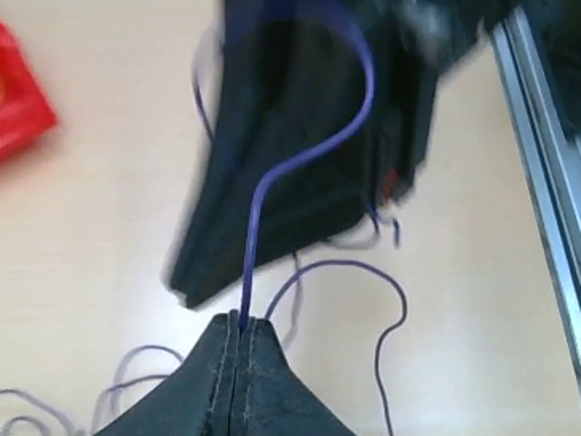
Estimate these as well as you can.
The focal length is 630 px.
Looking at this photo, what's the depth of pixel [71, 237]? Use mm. Around 450mm.
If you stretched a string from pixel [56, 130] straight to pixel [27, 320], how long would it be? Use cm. Around 16.6cm.
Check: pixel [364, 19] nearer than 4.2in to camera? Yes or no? No.
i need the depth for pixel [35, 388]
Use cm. Around 38.8cm.
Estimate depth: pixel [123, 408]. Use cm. Around 38.3cm.
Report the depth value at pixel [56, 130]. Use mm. Around 502mm.
